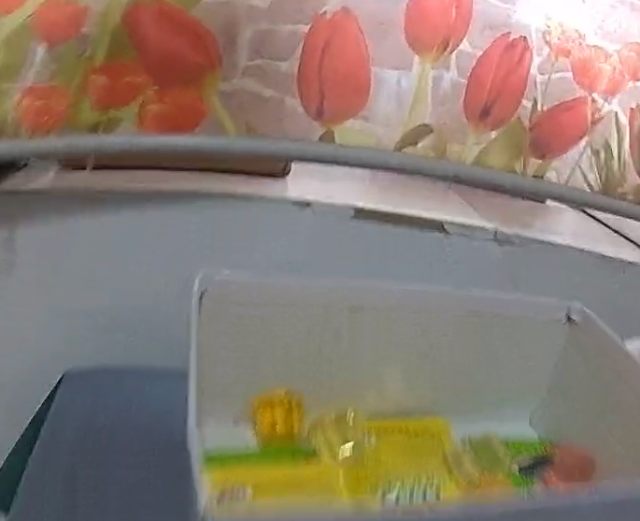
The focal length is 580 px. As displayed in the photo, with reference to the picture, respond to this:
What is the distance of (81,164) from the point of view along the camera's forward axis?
1.719 ft

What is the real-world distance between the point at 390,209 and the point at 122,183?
0.806 ft

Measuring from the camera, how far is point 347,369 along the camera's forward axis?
0.402 metres

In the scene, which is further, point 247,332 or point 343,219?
point 343,219

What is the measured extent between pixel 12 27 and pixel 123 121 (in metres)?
0.130

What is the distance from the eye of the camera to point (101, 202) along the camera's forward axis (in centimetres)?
49.5

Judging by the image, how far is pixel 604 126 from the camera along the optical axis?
1.722 ft

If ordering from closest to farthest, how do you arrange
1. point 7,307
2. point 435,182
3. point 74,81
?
point 74,81 → point 7,307 → point 435,182

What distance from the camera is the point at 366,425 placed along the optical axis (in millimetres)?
397

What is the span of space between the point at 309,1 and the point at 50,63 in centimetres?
20.6

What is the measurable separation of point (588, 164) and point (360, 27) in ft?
0.874

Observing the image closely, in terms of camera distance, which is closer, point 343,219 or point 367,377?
point 367,377

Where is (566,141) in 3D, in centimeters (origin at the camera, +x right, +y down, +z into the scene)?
(23.5, -12.9, 52.6)

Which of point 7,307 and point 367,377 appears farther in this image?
point 7,307

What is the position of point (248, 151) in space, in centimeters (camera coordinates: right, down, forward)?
(-5.9, -9.1, 46.8)

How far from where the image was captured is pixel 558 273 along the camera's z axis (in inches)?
22.31

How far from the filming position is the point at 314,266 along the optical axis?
537 millimetres

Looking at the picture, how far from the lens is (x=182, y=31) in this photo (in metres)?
0.426

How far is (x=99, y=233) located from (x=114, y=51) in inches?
6.63

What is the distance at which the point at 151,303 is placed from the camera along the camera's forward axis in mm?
531

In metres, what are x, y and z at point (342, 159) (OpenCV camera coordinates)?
(0.018, -0.088, 0.489)

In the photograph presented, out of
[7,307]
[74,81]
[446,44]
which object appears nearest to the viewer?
[74,81]

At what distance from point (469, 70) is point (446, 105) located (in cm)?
3.9
